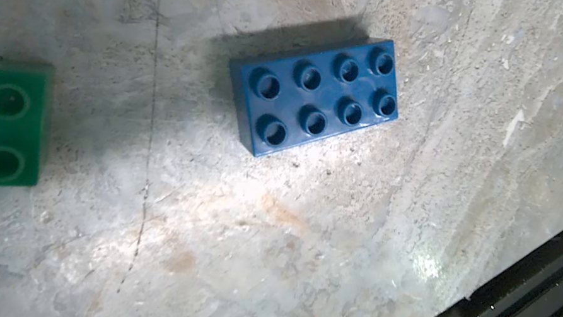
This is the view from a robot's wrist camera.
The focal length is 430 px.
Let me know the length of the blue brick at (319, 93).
6.4 centimeters
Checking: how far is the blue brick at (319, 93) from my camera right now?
15.9 centimeters
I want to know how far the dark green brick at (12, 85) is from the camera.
11.2 centimeters
